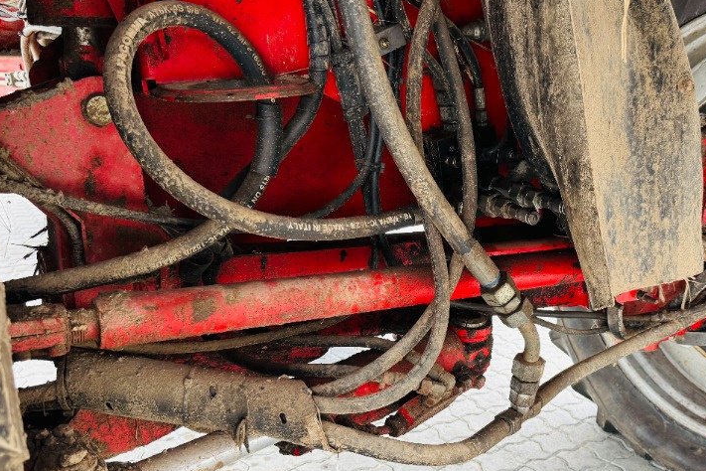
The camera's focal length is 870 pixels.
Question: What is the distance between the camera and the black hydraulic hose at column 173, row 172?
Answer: The camera is 0.976 m from the black hydraulic hose at column 173, row 172.

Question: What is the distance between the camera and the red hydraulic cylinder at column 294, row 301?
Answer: The camera is 1.098 m from the red hydraulic cylinder at column 294, row 301.

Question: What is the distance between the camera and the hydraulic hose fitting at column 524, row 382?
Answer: The camera is 1.323 m from the hydraulic hose fitting at column 524, row 382.

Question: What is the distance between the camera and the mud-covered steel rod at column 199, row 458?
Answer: The camera is 1.149 m from the mud-covered steel rod at column 199, row 458.

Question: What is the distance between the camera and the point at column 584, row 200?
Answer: The camera is 1.094 m from the point at column 584, row 200.

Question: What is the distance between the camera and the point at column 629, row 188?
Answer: The camera is 1.137 m from the point at column 629, row 188.

